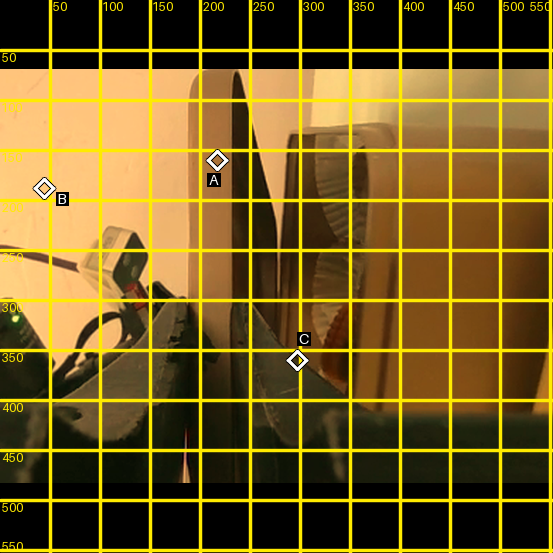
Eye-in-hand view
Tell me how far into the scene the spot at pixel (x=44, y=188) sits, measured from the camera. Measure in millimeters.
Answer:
Approximately 616 mm
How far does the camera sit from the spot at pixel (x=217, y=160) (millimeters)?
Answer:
Approximately 141 mm
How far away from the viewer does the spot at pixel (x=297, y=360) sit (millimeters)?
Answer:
Approximately 101 mm
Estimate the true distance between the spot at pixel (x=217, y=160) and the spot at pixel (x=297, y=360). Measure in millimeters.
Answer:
Approximately 63 mm
